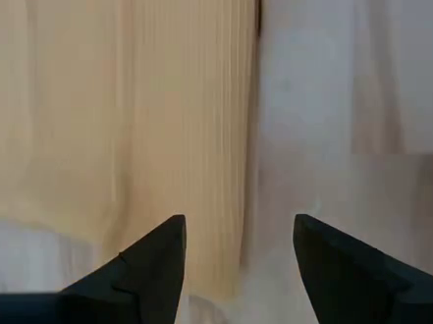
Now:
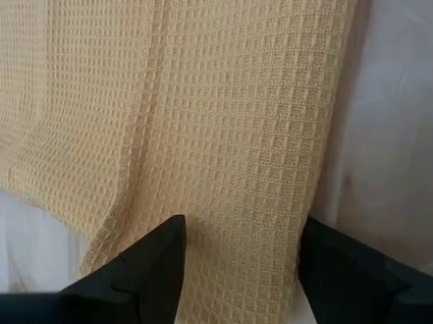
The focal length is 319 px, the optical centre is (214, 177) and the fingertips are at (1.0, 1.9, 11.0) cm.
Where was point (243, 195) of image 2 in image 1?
[204, 193]
